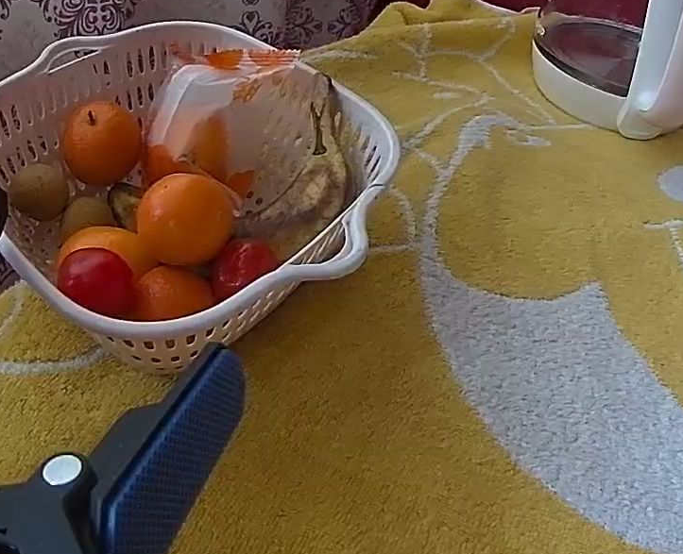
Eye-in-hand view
<question>Now determine: the spot at 669,450 or the kettle @ 633,10, which is farther from the camera?</question>
<answer>the kettle @ 633,10</answer>
<question>What is the true 3D distance from the plastic bag @ 236,114 to the kettle @ 633,10?</question>
<answer>28.5 cm</answer>
<question>Along the viewing direction, how far away is the plastic bag @ 236,114?</question>
<answer>25.0 cm</answer>
<question>Which is closer: the spot at 105,372, the spot at 182,394?</question>
<answer>the spot at 182,394</answer>
<question>How far is the spot at 95,283 from where the picture was taken?</question>
<answer>19.7 cm</answer>
<question>Depth reading at the spot at 43,142?</question>
<answer>25.3 cm</answer>
<question>Check whether the spot at 266,95 lies at a greater depth than the spot at 196,334.</question>
<answer>yep</answer>
<question>How far does the spot at 43,142 sit from the spot at 182,394?</question>
<answer>21.0 cm</answer>
